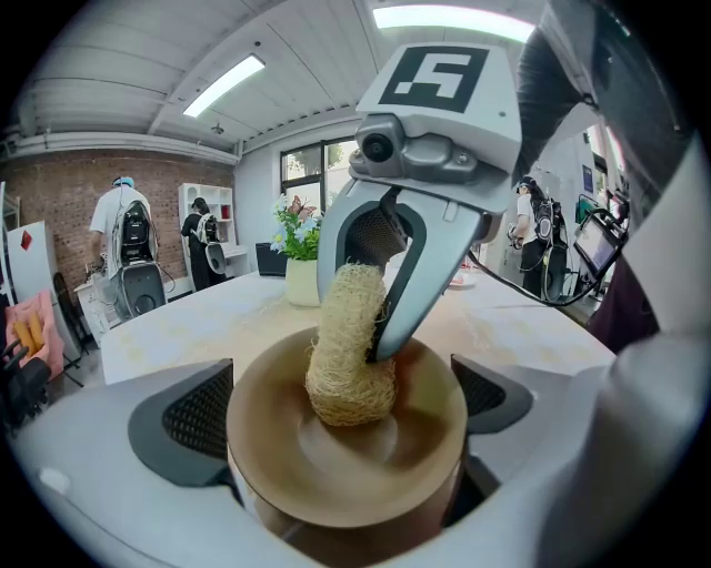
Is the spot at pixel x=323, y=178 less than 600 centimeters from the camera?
yes
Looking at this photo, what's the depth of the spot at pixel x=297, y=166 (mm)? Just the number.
2865
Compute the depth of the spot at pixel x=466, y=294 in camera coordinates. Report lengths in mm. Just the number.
324
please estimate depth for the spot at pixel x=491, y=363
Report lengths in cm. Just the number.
13.9
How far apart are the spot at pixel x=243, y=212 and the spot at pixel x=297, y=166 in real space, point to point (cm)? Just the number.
147.3
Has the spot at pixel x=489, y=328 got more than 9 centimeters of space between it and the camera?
yes
